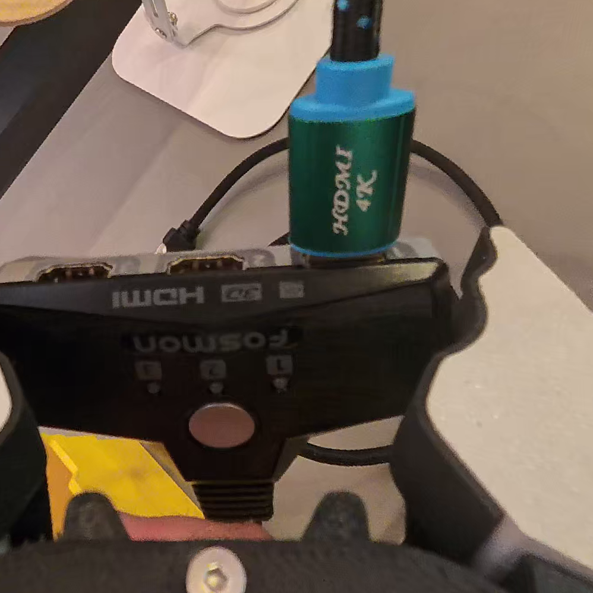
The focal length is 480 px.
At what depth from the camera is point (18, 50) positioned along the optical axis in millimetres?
386

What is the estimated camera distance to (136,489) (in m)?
0.247

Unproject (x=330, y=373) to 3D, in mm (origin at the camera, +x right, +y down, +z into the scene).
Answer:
(5, 15, 101)

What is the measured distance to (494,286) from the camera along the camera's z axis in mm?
102

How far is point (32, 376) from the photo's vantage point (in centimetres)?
9.5

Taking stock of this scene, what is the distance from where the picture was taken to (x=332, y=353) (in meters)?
0.098

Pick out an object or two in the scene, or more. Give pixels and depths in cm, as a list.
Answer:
- grey table (575, 47): 29.7 cm
- black HDMI switch (214, 350): 9.5 cm
- green-shelled HDMI plug (350, 177): 8.0 cm

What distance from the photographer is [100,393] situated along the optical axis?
99 millimetres

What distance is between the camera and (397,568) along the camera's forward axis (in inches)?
2.18

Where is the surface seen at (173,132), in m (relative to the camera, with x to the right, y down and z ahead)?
(-0.096, -0.125, 0.341)

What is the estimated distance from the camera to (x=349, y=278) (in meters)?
0.092
